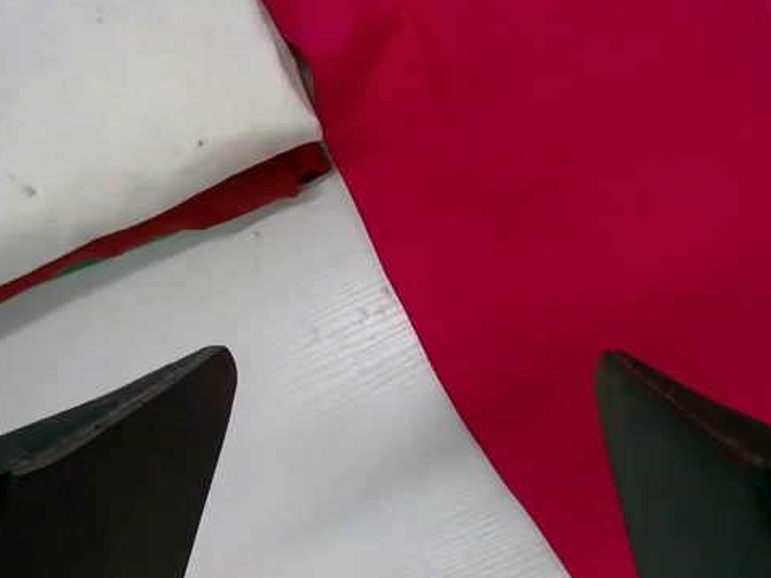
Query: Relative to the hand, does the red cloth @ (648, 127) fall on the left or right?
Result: Right
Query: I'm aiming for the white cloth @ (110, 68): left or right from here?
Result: Left
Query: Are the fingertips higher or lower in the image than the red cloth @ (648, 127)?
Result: Lower
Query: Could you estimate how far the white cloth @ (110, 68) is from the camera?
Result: 276mm
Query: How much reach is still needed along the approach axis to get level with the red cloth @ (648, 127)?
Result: 193mm
